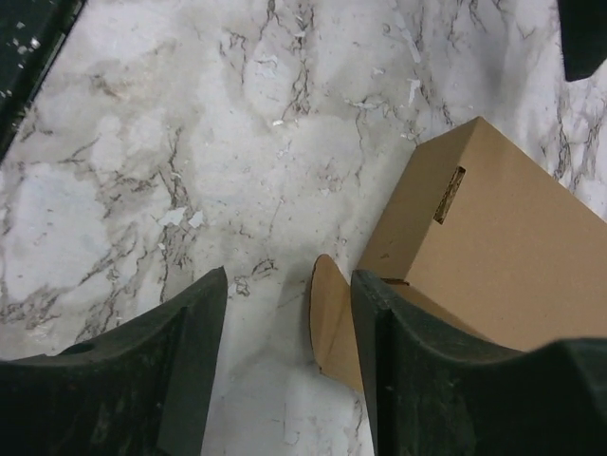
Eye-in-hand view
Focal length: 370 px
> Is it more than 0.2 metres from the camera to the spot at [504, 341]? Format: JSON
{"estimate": false}
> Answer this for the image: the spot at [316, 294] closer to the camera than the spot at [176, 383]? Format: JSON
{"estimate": false}
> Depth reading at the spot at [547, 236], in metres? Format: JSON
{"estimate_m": 0.183}
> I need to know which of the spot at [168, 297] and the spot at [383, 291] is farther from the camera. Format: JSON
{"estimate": "spot at [168, 297]"}
